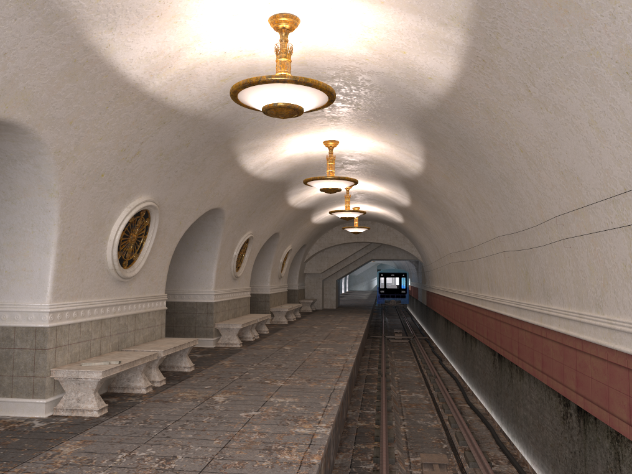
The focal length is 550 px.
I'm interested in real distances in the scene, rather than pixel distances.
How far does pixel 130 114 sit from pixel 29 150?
112 cm

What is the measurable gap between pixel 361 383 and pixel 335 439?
24.2ft

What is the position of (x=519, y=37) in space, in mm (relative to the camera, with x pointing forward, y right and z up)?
(4017, 1479, 1451)

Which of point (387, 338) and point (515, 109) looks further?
point (387, 338)

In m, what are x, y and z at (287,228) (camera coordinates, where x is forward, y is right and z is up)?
(17.29, -0.91, 0.26)

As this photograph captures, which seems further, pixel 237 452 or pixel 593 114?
pixel 237 452

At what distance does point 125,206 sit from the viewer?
23.9 feet

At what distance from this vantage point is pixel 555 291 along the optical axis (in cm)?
612

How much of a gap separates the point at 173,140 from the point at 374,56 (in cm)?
290

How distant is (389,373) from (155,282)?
7.96 m

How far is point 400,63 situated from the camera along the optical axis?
5.81 meters

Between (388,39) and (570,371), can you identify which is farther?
(570,371)

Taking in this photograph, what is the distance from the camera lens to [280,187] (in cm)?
1271

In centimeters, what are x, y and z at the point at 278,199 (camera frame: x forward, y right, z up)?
(1365, -92, 93)

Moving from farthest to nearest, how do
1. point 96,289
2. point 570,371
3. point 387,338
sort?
point 387,338, point 96,289, point 570,371

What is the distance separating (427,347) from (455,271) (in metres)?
6.75

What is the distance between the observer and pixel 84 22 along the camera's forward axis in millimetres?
4426

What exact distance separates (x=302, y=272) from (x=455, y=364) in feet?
34.2

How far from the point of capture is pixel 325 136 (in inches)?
382

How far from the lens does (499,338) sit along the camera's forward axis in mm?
9163

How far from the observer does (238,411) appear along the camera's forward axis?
632 centimetres

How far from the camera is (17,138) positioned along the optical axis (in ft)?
16.9

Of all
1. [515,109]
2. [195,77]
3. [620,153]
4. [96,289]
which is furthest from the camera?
[96,289]
